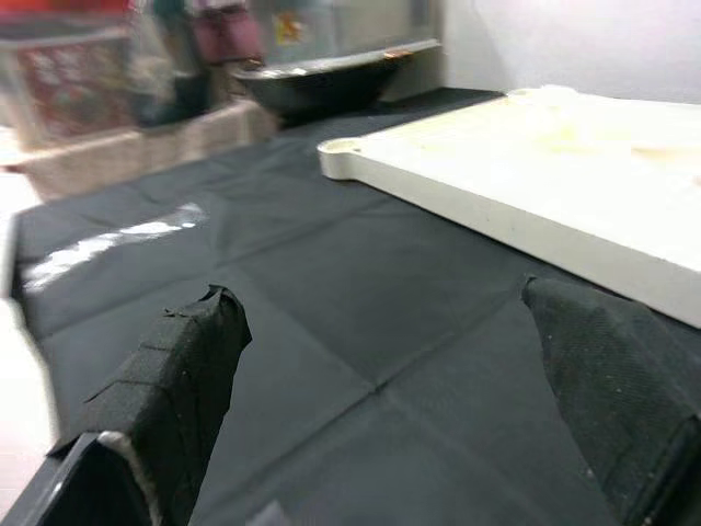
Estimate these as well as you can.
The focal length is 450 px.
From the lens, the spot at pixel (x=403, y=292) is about 32.1 cm away.
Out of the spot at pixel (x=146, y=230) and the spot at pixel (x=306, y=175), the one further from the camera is the spot at pixel (x=306, y=175).
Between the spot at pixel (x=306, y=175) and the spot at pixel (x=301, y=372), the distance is 34.4 cm.
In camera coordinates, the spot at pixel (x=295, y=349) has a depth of 27.8 cm.
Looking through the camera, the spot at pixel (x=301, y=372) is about 26.0 cm away.
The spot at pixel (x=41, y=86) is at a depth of 79.8 cm.
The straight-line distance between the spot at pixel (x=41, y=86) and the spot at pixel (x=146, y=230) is 57.4 cm.
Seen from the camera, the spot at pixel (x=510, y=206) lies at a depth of 35.7 cm.
